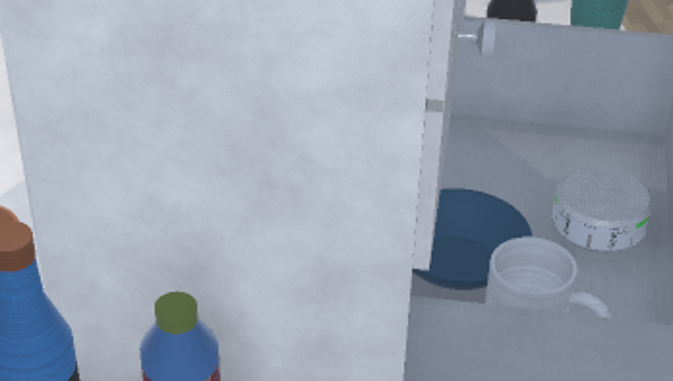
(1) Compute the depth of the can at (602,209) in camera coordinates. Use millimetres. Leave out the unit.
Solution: 1182
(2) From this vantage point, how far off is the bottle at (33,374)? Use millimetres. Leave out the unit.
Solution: 888
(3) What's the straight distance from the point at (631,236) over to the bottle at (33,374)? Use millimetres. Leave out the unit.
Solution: 549
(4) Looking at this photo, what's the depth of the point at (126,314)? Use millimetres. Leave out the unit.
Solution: 1012
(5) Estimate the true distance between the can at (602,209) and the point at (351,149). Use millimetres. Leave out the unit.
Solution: 371
